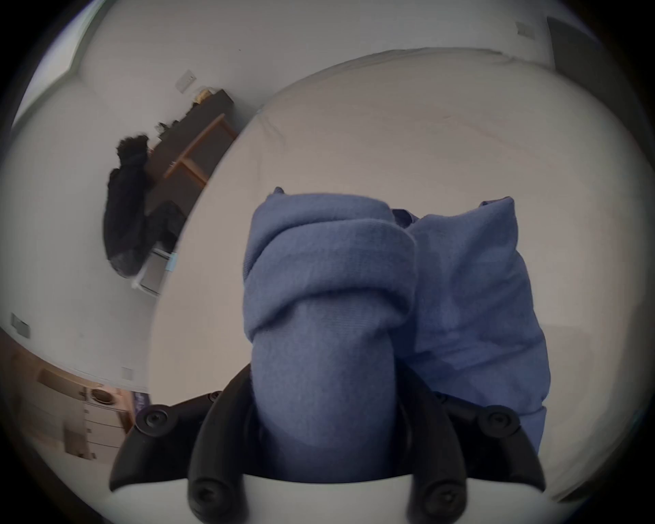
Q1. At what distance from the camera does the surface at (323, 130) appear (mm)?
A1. 311 millimetres.

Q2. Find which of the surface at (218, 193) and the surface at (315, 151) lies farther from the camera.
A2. The surface at (218, 193).

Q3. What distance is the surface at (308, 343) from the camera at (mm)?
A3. 60 millimetres.

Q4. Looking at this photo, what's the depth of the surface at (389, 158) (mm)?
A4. 212 millimetres.

